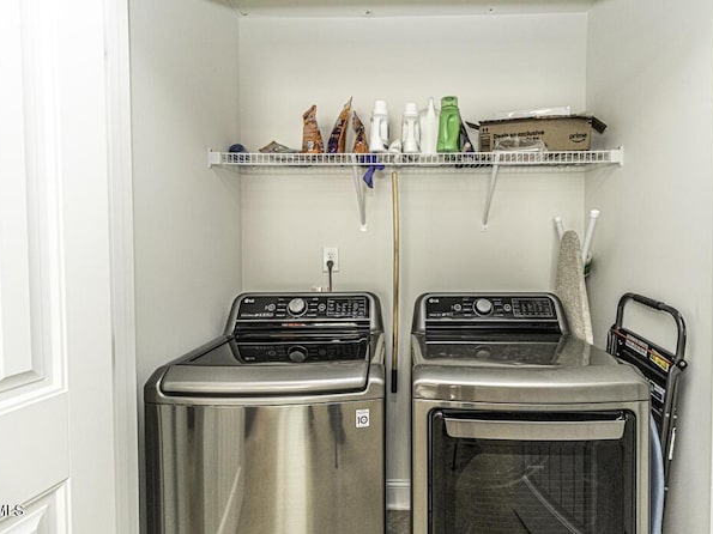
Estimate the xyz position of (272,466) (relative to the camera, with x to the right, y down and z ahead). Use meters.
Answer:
(-0.21, 0.51, 1.26)

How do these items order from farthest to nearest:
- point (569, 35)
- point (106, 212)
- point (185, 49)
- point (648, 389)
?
1. point (569, 35)
2. point (185, 49)
3. point (648, 389)
4. point (106, 212)

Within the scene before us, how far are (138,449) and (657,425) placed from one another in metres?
1.40

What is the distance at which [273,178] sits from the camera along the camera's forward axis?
207 centimetres

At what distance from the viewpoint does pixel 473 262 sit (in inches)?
80.6

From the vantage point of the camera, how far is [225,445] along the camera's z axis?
4.13 feet

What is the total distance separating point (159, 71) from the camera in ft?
4.54

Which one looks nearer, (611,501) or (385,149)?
(611,501)

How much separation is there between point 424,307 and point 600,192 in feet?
2.61

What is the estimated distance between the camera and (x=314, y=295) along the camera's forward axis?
1.85m

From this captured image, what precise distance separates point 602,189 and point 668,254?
494mm

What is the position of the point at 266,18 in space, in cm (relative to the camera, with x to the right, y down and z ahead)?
(-37, -102, 204)

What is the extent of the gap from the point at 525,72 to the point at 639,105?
21.7 inches

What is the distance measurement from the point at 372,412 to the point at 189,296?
714 millimetres

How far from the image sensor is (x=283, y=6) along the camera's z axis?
1.98 m

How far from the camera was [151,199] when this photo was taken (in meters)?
1.34

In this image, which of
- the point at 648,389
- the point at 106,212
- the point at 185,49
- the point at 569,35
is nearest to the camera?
the point at 106,212

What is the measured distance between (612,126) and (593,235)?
0.41 m

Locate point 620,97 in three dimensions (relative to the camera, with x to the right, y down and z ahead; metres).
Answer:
(0.91, -0.59, 1.70)

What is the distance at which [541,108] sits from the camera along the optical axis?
6.52 ft

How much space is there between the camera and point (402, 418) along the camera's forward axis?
2.09 m

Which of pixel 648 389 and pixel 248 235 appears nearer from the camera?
pixel 648 389

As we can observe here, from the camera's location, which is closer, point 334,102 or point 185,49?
point 185,49
